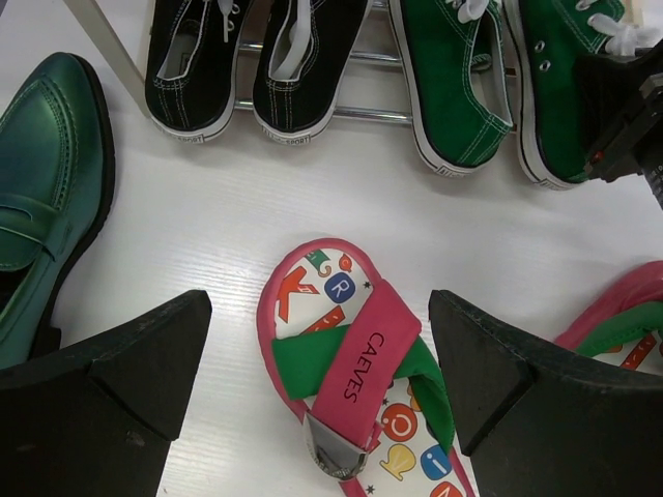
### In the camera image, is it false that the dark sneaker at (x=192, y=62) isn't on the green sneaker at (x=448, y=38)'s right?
No.

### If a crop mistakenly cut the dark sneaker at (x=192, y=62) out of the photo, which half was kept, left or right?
Right.

